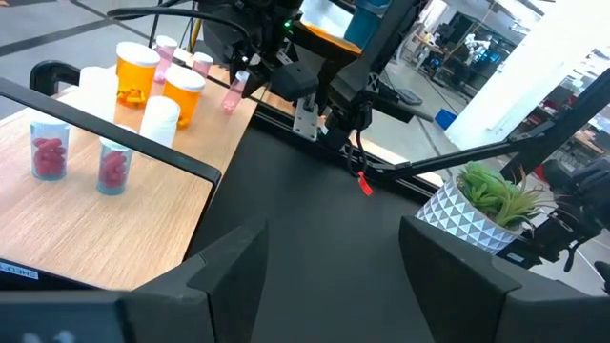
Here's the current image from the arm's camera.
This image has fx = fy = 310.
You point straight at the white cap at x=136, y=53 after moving 20.8 centimetres to the left and 6.6 centimetres up.
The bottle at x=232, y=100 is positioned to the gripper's left.
